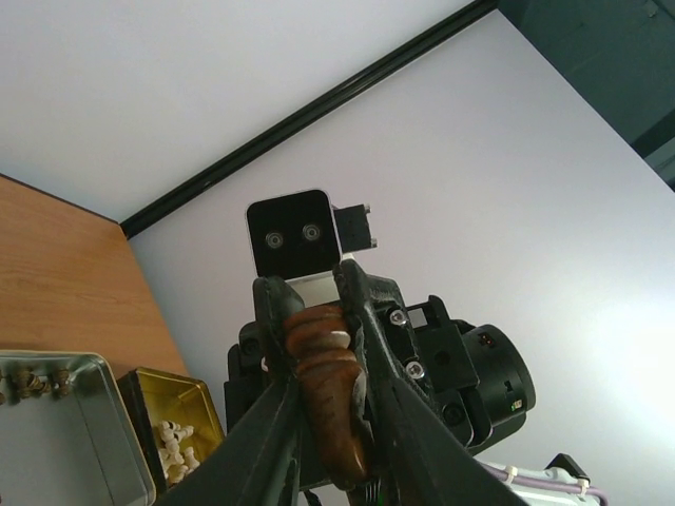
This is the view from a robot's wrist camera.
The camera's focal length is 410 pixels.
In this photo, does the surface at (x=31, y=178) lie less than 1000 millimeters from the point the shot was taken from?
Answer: yes
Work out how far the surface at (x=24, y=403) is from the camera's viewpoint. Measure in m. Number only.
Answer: 0.42
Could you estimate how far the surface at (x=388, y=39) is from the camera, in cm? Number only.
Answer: 84
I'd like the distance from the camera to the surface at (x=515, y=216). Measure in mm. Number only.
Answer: 791
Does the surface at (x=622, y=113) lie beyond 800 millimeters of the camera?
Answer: yes
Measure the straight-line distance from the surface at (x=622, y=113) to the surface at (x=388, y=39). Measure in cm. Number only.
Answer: 186
